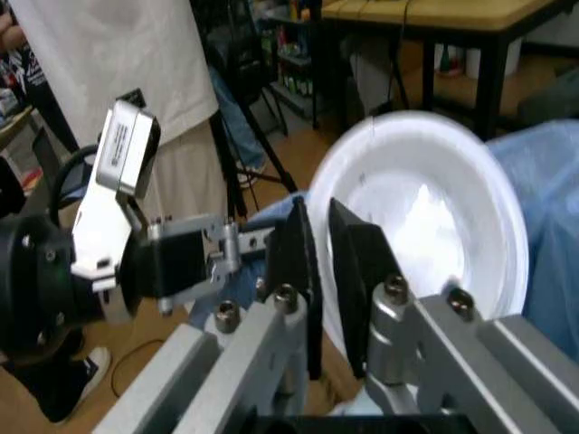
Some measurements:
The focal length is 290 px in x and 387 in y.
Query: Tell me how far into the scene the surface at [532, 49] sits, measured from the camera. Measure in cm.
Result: About 225.9 cm
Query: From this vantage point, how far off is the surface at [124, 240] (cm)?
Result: About 18.3 cm
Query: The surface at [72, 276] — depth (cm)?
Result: About 18.1 cm
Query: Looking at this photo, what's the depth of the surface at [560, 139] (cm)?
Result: About 15.5 cm
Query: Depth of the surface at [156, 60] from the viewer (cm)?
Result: About 56.2 cm
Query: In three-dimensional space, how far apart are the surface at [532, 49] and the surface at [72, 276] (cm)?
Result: About 307.2 cm
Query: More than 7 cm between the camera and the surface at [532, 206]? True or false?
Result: True
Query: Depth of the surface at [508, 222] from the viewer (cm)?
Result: About 15.6 cm
